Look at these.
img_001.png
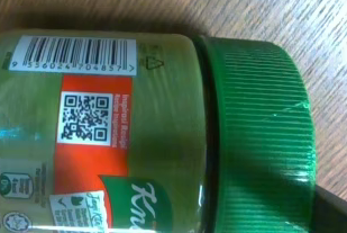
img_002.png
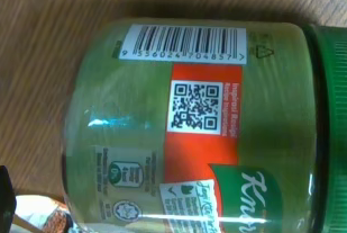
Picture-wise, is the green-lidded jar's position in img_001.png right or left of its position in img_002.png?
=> left
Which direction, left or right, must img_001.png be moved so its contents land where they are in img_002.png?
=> right
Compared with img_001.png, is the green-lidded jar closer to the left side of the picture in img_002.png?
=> no
